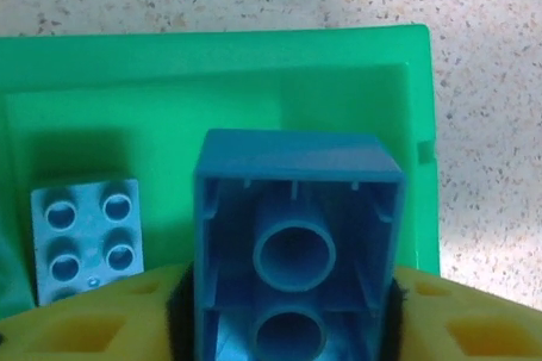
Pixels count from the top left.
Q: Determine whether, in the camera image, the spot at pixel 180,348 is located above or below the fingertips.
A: Below.
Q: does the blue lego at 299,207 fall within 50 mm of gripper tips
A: Yep.
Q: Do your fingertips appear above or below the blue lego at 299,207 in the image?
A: Below.
